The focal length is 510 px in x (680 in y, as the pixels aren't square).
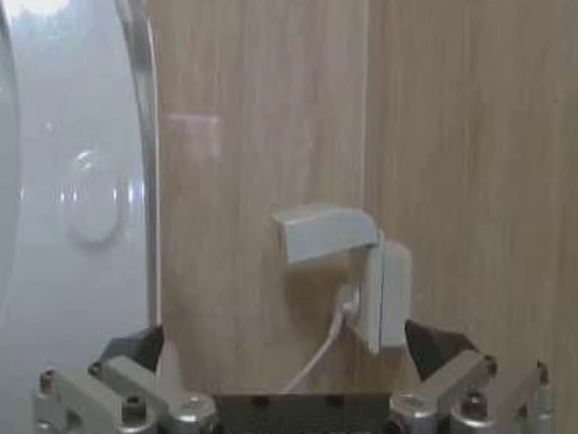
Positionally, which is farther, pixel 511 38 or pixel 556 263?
pixel 511 38

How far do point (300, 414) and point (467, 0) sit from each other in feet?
1.544

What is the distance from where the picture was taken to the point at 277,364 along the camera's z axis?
0.684 metres

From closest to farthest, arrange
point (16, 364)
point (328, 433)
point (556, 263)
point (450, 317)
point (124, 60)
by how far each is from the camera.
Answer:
1. point (328, 433)
2. point (16, 364)
3. point (124, 60)
4. point (556, 263)
5. point (450, 317)

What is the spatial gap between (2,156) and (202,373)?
0.365 metres

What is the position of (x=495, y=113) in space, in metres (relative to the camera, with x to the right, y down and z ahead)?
(0.188, -0.072, 0.468)

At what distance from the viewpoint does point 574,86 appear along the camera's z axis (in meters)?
0.384

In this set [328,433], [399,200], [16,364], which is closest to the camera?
[328,433]

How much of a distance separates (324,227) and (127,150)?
0.817 feet

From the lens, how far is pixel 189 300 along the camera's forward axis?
0.663 m

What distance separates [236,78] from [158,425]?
0.596m

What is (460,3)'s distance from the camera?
52.4 centimetres

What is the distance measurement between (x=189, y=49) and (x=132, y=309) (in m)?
0.413

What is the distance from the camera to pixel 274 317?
68.7 cm

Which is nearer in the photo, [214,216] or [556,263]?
[556,263]

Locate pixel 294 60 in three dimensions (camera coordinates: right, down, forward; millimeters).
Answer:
(7, -165, 707)

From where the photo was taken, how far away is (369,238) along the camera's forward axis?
544 millimetres

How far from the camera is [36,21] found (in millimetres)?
334

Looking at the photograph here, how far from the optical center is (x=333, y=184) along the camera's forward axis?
0.719 meters

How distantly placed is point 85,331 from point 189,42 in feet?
1.394

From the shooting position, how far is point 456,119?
1.731 ft

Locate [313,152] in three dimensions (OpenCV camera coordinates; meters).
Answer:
(0.033, -0.069, 0.710)
